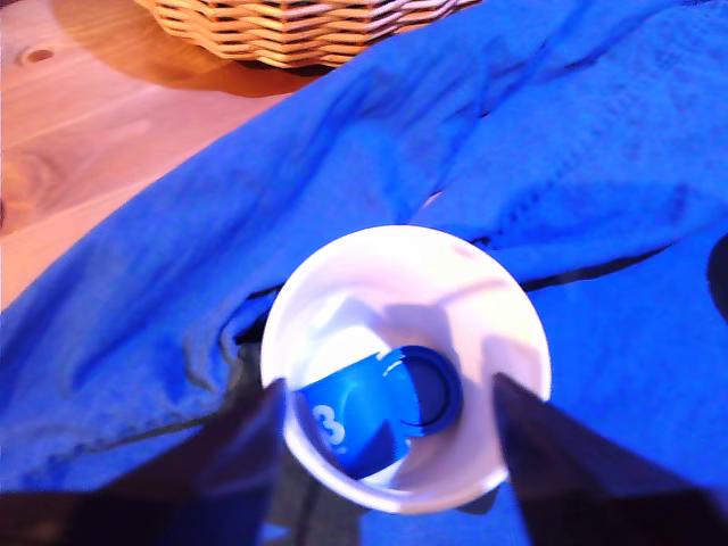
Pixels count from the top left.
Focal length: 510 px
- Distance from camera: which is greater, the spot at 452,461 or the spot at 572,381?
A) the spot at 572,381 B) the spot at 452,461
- A
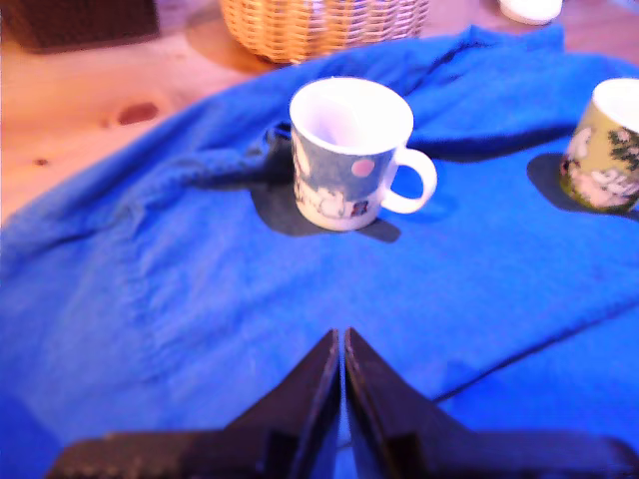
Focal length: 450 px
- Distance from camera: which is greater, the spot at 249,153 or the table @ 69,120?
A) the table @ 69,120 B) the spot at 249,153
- A
